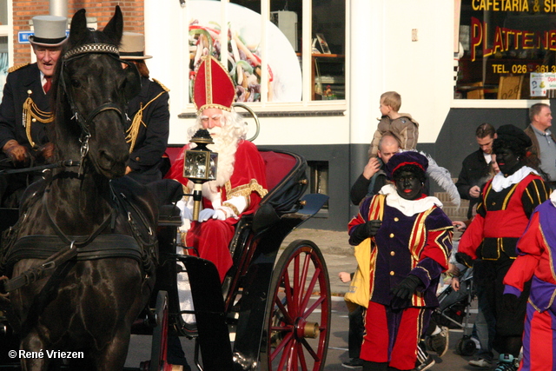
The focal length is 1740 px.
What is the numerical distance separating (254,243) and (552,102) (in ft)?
55.1

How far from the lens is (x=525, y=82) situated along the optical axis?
29187mm

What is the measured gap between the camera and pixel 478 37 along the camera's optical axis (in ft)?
96.7

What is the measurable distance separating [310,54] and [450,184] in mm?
13514

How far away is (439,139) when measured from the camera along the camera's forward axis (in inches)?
1112

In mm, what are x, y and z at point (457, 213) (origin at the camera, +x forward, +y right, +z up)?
(26641, 2750, -426)

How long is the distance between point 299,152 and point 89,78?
21.7 m

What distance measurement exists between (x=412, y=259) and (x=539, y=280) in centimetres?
110

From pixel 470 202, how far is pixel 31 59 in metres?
15.0

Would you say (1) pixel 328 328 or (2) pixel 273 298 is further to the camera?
(1) pixel 328 328

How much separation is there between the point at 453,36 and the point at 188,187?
53.3ft

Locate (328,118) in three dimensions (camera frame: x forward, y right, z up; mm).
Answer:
(29125, 852, 1121)

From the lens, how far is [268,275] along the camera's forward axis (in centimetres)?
1148

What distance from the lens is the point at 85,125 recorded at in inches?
306

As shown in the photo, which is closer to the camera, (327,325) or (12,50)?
(327,325)

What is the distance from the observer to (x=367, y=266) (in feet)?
39.6

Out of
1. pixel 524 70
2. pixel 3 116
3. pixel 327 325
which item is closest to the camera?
pixel 3 116

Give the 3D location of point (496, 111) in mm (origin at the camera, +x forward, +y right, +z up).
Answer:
(28672, 3604, 1218)

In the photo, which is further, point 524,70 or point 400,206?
point 524,70

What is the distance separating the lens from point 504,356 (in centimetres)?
1290

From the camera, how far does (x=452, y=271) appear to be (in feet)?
49.3

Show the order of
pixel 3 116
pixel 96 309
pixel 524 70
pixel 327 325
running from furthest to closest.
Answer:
pixel 524 70 > pixel 327 325 > pixel 3 116 > pixel 96 309

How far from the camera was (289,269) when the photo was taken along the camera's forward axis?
847 inches
